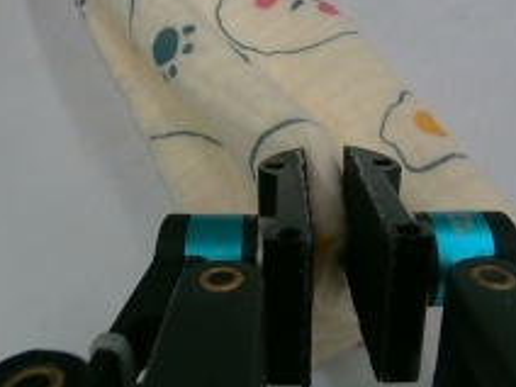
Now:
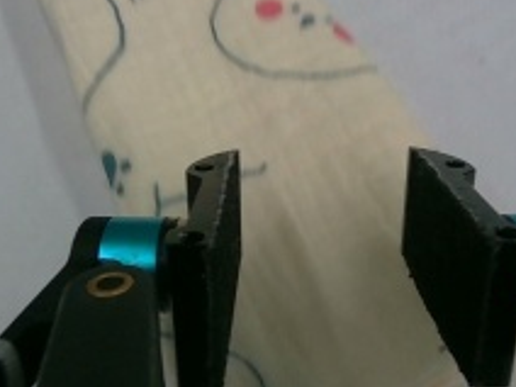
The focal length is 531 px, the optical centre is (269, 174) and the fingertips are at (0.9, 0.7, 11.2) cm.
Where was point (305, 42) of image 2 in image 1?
[295, 21]
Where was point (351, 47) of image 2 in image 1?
[339, 18]
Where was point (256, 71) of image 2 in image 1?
[254, 51]
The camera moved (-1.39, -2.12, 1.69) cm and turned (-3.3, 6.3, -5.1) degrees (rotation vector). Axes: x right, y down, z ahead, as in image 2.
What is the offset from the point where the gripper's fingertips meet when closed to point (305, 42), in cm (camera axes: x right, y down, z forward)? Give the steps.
Match in image 1: (295, 21)
Lens distortion: small
Without the rotation = (295, 21) rotated by (3.3, -6.3, 5.1) degrees = (252, -12)
Parallax in y = -12 - 42 = -54 px
Pixels from centre = -12 - 174 = -186 px
Depth = (focal length * move down - pixels from centre * move ahead) / parallax = (531 * (-2.12) - (-186) * 1.69) / (-54) = (-1125.72 - (-314.34)) / (-54) = -811.38 / (-54) = 15.0 cm
Right of the camera = (x - centre x) * depth / focal length = (305 - 269) * 15.0 / 531 = 1.0 cm
Down from the camera = (y - centre y) * depth / focal length = (42 - 174) * 15.0 / 531 = -3.7 cm
From the fingertips = (right, down, depth) - fingertips = (1.0, -3.7, 15.0) - (0.9, 0.7, 11.2) = (0.1, -4.4, 3.8) cm
Between the fingers? no
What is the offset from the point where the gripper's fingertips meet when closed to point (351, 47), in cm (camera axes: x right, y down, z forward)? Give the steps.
Match in image 1: (339, 18)
Lens distortion: small
Without the rotation = (339, 18) rotated by (3.3, -6.3, 5.1) degrees = (296, -10)
Parallax in y = -10 - 47 = -57 px
Pixels from centre = -10 - 174 = -184 px
Depth = (focal length * move down - pixels from centre * move ahead) / parallax = (531 * (-2.12) - (-184) * 1.69) / (-57) = (-1125.72 - (-310.96)) / (-57) = -814.76 / (-57) = 14.3 cm
Right of the camera = (x - centre x) * depth / focal length = (351 - 269) * 14.3 / 531 = 2.2 cm
Down from the camera = (y - centre y) * depth / focal length = (47 - 174) * 14.3 / 531 = -3.4 cm
From the fingertips = (right, down, depth) - fingertips = (2.2, -3.4, 14.3) - (0.9, 0.7, 11.2) = (1.3, -4.1, 3.1) cm
Between the fingers? no
